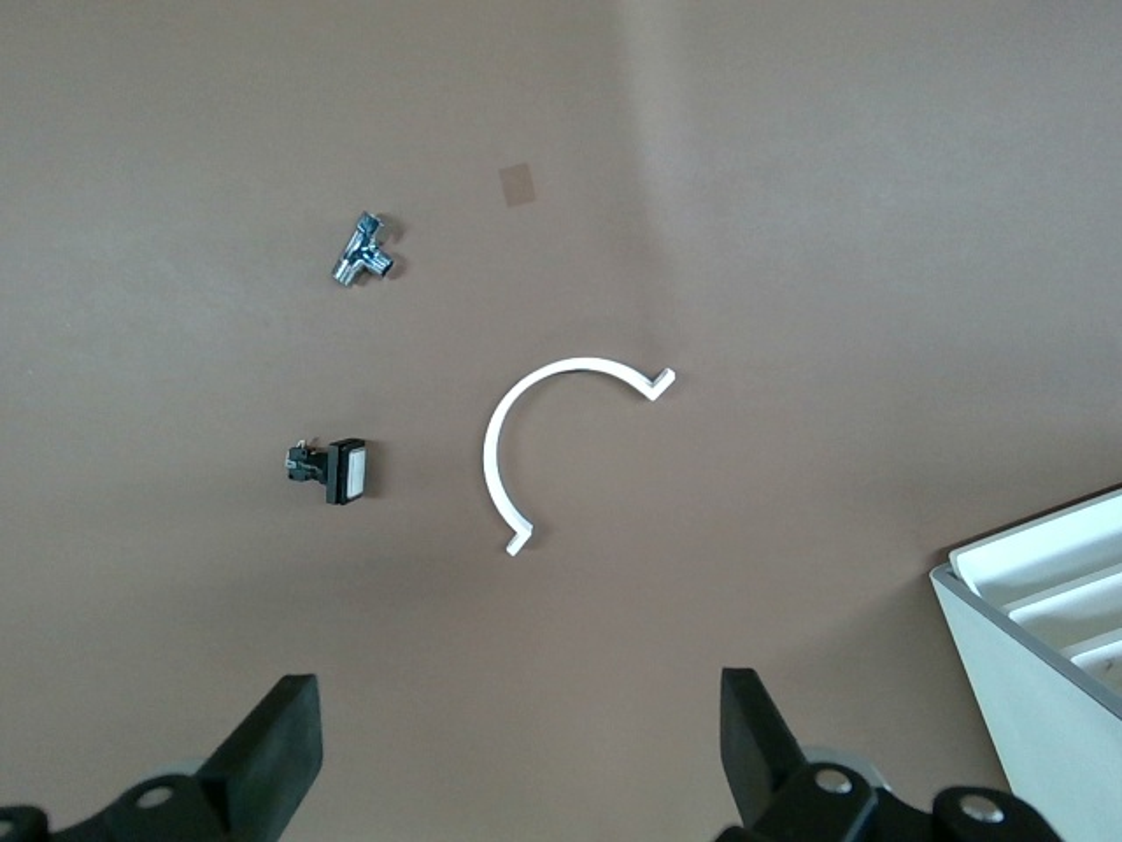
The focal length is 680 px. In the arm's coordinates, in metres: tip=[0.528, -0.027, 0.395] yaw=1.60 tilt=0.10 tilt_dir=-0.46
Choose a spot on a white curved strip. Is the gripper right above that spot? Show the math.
White curved strip: pixel (582, 363)
Where the gripper would land: (577, 417)
Gap right in the image ~ 0.005 m
Gap up in the image ~ 0.044 m
Image right, in the arm's axes = (cos(yaw), sin(yaw)) = (cos(1.60), sin(1.60)) = (-0.029, 1.000)
Image up, in the arm's axes = (-sin(yaw), cos(yaw)) = (-1.000, -0.029)
Move = gap right * image right + gap up * image up = 0.005 * (-0.029, 1.000) + 0.044 * (-1.000, -0.029) = (-0.044, 0.004) m
Goal = tip + move = (0.528, -0.027) + (-0.044, 0.004) = (0.484, -0.023) m
Distance to move = sqrt((-0.044)**2 + 0.004**2) = 0.044 m
Lined up (within 0.02 m)? 0.044 >= 0.02, so no
